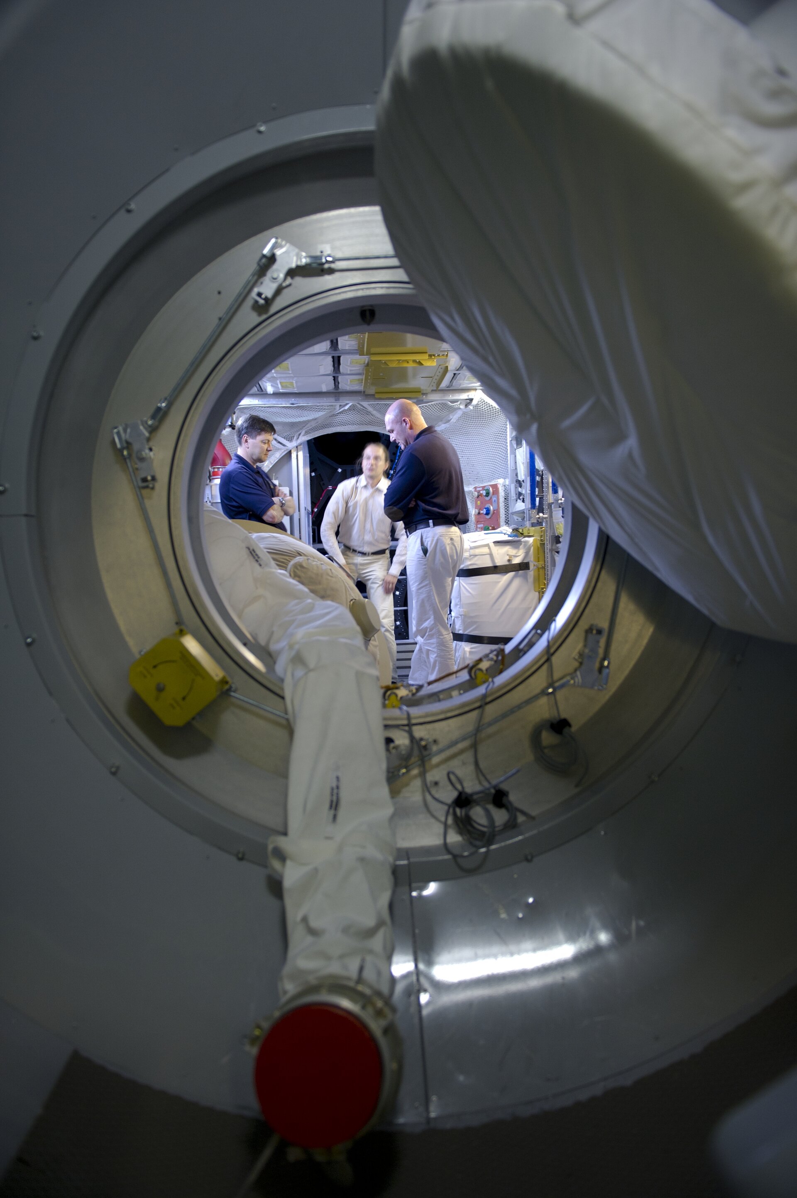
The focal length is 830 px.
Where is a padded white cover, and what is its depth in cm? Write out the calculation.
Pixel: (491, 593)
Opposite edges: (467, 664), (507, 537)
Apparent size = sqrt((507 - 467)**2 + (664 - 537)**2) = 133 px
Real size ~ 75.4 cm
Depth = focal length * real size / apparent size = 830 * 75.4 / 133 = 470.5 cm
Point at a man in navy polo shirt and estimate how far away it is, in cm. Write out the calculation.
Pixel: (427, 531)
Opposite edges: (415, 404), (437, 677)
Apparent size = sqrt((437 - 415)**2 + (677 - 404)**2) = 274 px
Real size ~ 147.8 cm
Depth = focal length * real size / apparent size = 830 * 147.8 / 274 = 447.7 cm
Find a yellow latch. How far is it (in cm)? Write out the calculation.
Pixel: (177, 678)
Opposite edges: (128, 673), (229, 683)
Apparent size = sqrt((229 - 128)**2 + (683 - 673)**2) = 101 px
Real size ~ 22.3 cm
Depth = focal length * real size / apparent size = 830 * 22.3 / 101 = 183.3 cm
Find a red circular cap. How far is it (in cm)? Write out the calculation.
Pixel: (319, 1076)
Opposite edges: (315, 1147), (320, 1004)
Apparent size = sqrt((320 - 315)**2 + (1147 - 1004)**2) = 143 px
Real size ~ 22.9 cm
Depth = focal length * real size / apparent size = 830 * 22.9 / 143 = 132.9 cm
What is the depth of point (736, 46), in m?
1.04
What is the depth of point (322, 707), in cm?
183.1
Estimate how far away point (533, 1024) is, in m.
1.68
